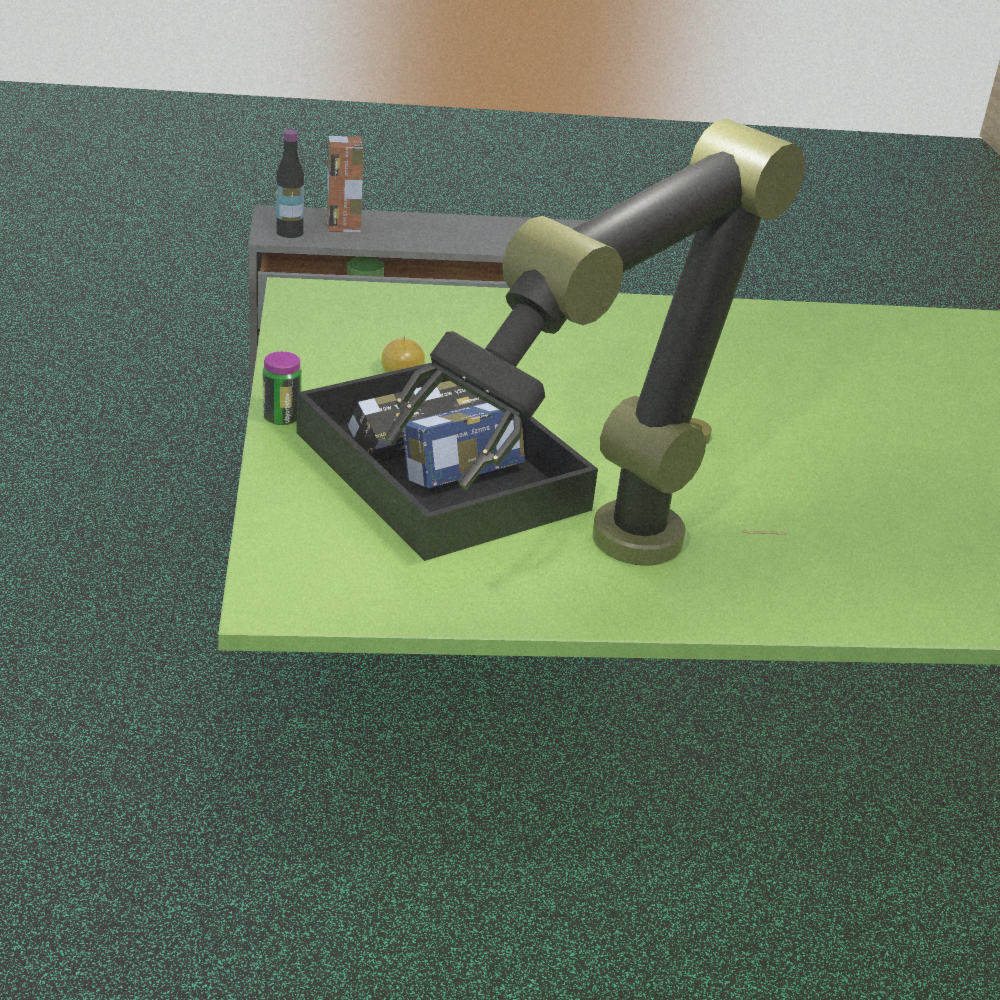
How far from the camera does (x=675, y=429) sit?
2.043 meters

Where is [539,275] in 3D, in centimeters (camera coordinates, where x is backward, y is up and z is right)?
(-180.0, 27.5, 4.8)

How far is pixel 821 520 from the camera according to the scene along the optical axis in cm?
228.4

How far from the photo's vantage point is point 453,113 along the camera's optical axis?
6498 mm

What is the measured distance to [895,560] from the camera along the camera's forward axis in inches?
86.87

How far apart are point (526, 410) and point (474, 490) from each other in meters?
0.513

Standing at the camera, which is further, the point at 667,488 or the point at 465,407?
the point at 465,407

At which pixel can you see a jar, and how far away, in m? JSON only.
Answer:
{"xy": [281, 387], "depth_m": 2.347}

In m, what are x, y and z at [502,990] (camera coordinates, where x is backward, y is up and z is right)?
(-2.531, -0.843, 0.004)

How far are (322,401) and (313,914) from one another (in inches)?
37.16

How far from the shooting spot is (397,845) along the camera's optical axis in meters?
2.794

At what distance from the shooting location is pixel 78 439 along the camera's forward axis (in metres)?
3.931

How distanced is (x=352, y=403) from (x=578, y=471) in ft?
1.384

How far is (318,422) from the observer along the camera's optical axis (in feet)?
7.520

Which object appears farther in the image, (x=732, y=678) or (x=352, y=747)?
(x=732, y=678)

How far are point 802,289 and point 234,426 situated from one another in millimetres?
2188

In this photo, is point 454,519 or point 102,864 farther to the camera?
point 102,864

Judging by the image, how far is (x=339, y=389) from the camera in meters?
2.365
